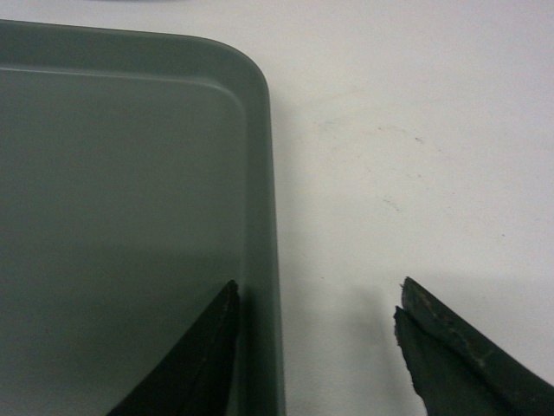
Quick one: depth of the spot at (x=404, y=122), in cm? That's 15.2 cm.
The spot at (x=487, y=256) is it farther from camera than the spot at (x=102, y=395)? Yes.
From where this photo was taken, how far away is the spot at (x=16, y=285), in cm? About 10.1 cm from the camera.
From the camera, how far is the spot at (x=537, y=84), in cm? Roughly 17.7 cm.
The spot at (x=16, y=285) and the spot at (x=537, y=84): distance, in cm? 23.9 cm
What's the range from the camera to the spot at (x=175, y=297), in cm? The camera is 10.4 cm from the spot at (x=175, y=297).
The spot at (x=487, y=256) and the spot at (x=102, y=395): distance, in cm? Around 12.5 cm.
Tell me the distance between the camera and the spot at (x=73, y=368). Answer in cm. I'd say 9.1 cm.
